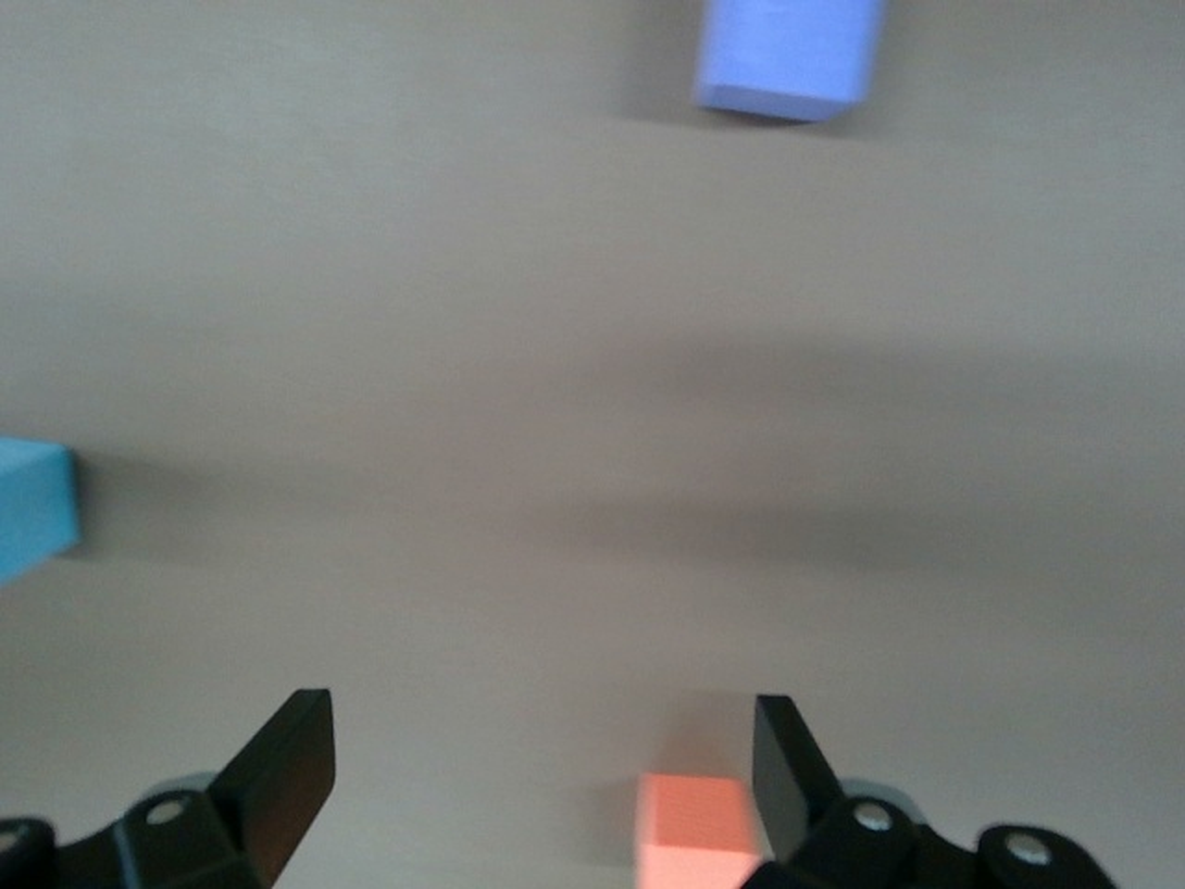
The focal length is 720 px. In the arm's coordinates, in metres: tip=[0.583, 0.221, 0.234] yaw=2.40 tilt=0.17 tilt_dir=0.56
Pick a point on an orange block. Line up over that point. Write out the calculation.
Orange block: at (693, 832)
Going straight down, the gripper lands at: (592, 435)
Error right in the picture: about 0.057 m
Error up in the picture: about -0.233 m
Picture right, in the arm's axes = (cos(yaw), sin(yaw)) = (cos(2.40), sin(2.40)) = (-0.737, 0.675)
Picture up, in the arm's axes = (-sin(yaw), cos(yaw)) = (-0.675, -0.737)
Move = error right * picture right + error up * picture up = 0.057 * (-0.737, 0.675) + (-0.233) * (-0.675, -0.737) = (0.115, 0.210) m
Goal = tip + move = (0.583, 0.221) + (0.115, 0.210) = (0.698, 0.431) m
Length of the move = sqrt(0.115^2 + 0.210^2) = 0.239 m
Already lined up (within 0.02 m)? 0.239 >= 0.02, so no
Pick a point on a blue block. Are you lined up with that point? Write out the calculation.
Blue block: at (39, 510)
Going straight down, the gripper lands at: (592, 435)
Error right in the picture: about -0.304 m
Error up in the picture: about -0.035 m
Picture right, in the arm's axes = (cos(yaw), sin(yaw)) = (cos(2.40), sin(2.40)) = (-0.737, 0.675)
Picture up, in the arm's axes = (-sin(yaw), cos(yaw)) = (-0.675, -0.737)
Move = error right * picture right + error up * picture up = -0.304 * (-0.737, 0.675) + (-0.035) * (-0.675, -0.737) = (0.248, -0.179) m
Goal = tip + move = (0.583, 0.221) + (0.248, -0.179) = (0.831, 0.042) m
Length of the move = sqrt(0.248^2 + (-0.179)^2) = 0.306 m
Lined up (within 0.02 m)? 0.306 >= 0.02, so no
